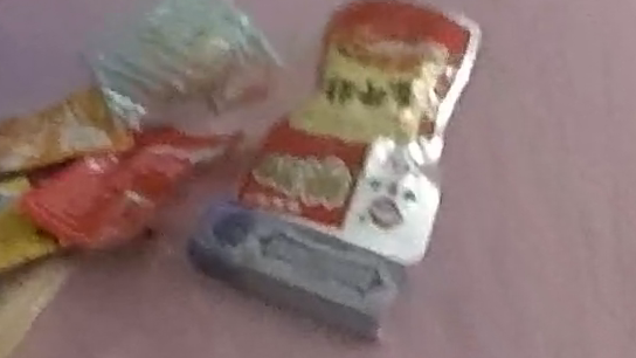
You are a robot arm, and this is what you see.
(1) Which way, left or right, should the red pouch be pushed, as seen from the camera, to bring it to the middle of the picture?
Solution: right
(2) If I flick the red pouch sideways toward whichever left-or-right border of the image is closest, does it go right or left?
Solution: left
